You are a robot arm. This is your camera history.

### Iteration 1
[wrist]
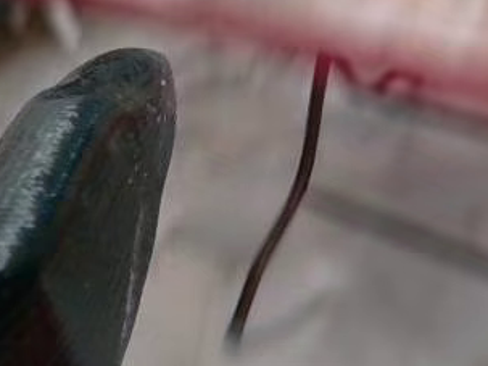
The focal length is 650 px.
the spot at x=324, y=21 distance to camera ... 0.255m

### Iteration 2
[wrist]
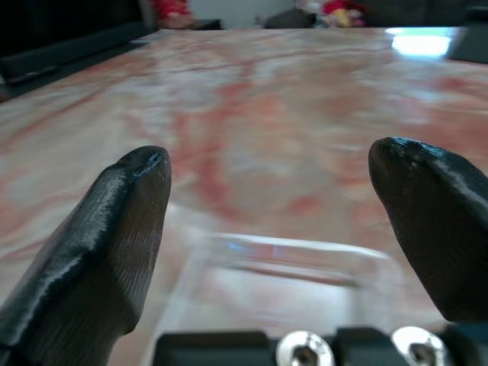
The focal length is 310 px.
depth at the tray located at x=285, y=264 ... 0.202m
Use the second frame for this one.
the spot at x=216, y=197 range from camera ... 0.259m

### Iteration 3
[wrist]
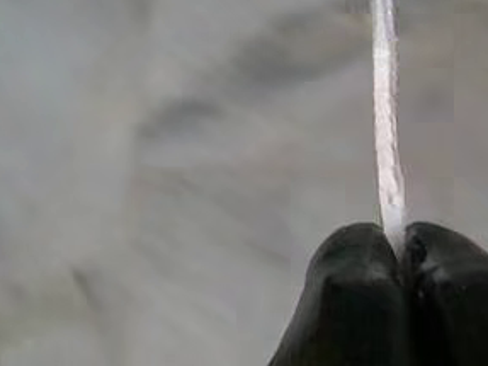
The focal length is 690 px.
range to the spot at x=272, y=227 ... 0.685m
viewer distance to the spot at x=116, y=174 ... 0.715m
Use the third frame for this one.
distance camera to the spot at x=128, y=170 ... 0.714m
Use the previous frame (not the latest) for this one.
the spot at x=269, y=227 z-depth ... 0.226m
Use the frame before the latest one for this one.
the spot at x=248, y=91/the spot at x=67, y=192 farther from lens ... the spot at x=248, y=91
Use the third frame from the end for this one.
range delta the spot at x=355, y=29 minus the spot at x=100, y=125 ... 0.175m
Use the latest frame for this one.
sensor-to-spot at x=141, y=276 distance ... 0.684m
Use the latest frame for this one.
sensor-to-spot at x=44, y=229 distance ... 0.706m
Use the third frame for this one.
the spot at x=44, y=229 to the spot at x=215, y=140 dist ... 0.192m
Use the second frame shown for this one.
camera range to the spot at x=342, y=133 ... 0.323m
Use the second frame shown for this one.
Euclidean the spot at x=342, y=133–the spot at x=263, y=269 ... 0.186m
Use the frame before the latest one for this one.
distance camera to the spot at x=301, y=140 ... 0.322m
